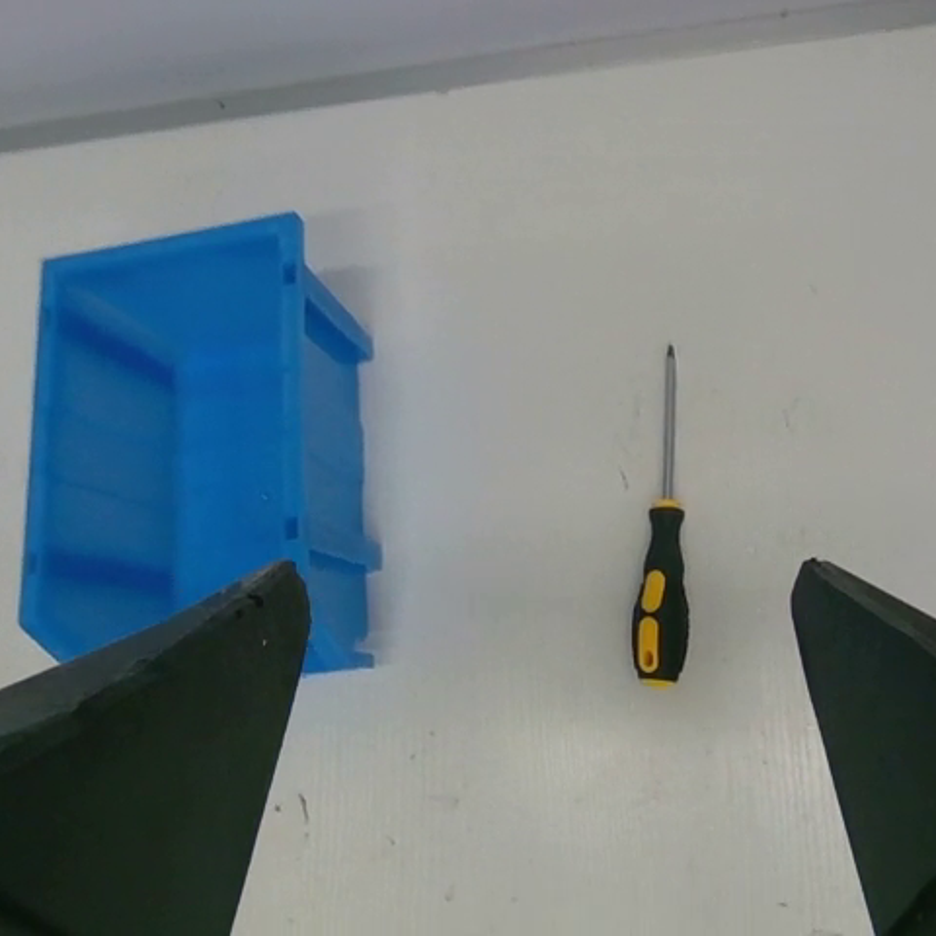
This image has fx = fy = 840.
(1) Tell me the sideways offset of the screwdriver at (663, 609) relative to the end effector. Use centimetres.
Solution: right: 5.7 cm
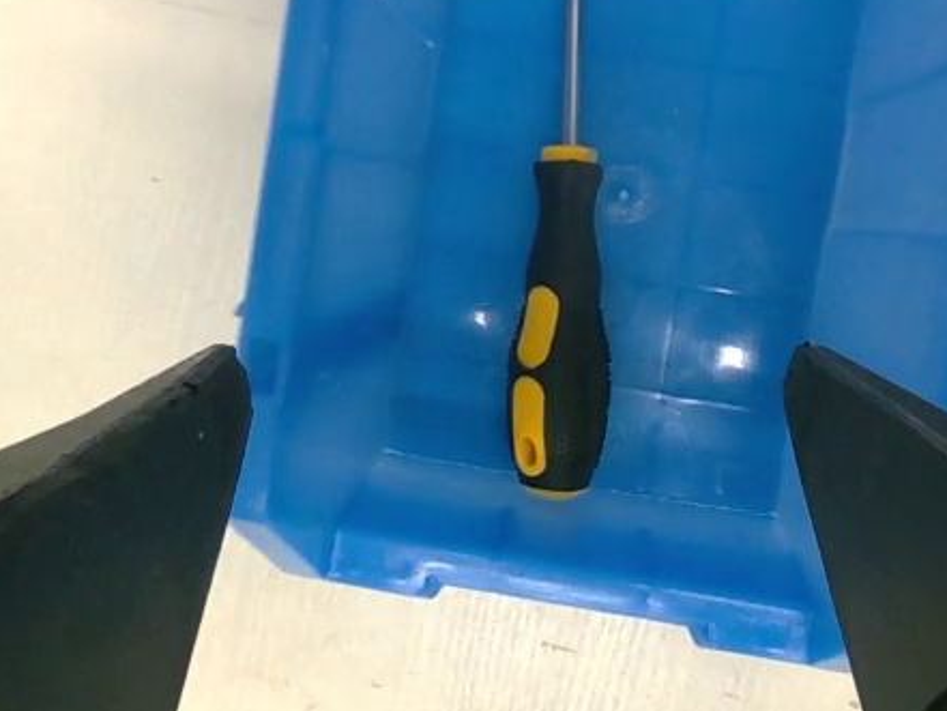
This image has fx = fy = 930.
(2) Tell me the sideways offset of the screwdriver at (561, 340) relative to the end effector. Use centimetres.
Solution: right: 1.1 cm
